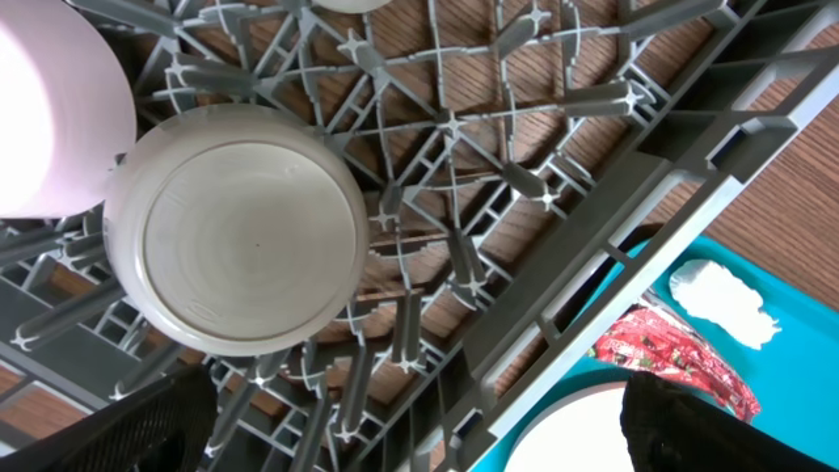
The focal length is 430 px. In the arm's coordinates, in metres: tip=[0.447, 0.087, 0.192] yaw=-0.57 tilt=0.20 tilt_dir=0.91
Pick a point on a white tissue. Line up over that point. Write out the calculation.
White tissue: at (717, 299)
Where the gripper would land: (414, 216)
Offset right in the picture ≈ 0.194 m
Offset up in the picture ≈ -0.049 m
Picture right, in the arm's axes = (cos(yaw), sin(yaw)) = (cos(-0.57), sin(-0.57)) = (0.842, -0.540)
Picture up, in the arm's axes = (-sin(yaw), cos(yaw)) = (0.540, 0.842)
Move = offset right × picture right + offset up × picture up = 0.194 × (0.842, -0.540) + (-0.049) × (0.540, 0.842) = (0.137, -0.146) m
Goal = tip + move = (0.447, 0.087) + (0.137, -0.146) = (0.584, -0.059) m
Length of the move = √(0.137² + (-0.146)²) = 0.200 m
Lined up already (within 0.02 m)? 0.200 ≥ 0.02, so no
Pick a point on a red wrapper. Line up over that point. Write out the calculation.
Red wrapper: at (650, 342)
Where the gripper would land: (414, 216)
Offset right in the picture ≈ 0.165 m
Offset up in the picture ≈ -0.088 m
Picture right, in the arm's axes = (cos(yaw), sin(yaw)) = (cos(-0.57), sin(-0.57)) = (0.842, -0.540)
Picture up, in the arm's axes = (-sin(yaw), cos(yaw)) = (0.540, 0.842)
Move = offset right × picture right + offset up × picture up = 0.165 × (0.842, -0.540) + (-0.088) × (0.540, 0.842) = (0.091, -0.163) m
Goal = tip + move = (0.447, 0.087) + (0.091, -0.163) = (0.538, -0.076) m
Length of the move = √(0.091² + (-0.163)²) = 0.187 m
Lined up already (within 0.02 m)? 0.187 ≥ 0.02, so no
